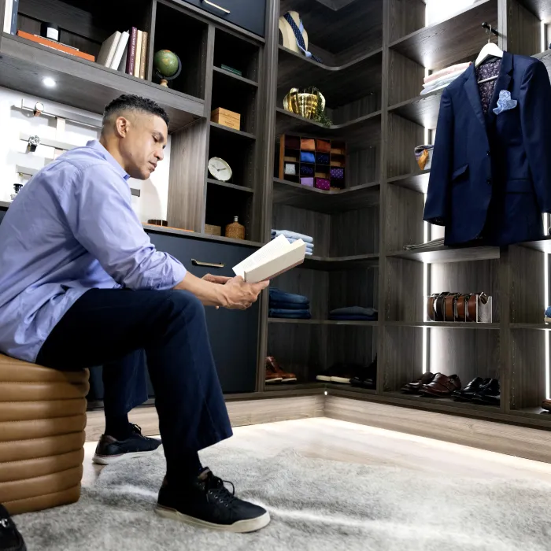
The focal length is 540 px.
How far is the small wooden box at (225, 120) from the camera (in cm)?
304.3
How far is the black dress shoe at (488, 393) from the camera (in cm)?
248.4
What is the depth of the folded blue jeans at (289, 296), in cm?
319.9
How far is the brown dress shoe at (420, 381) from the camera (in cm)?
283.4
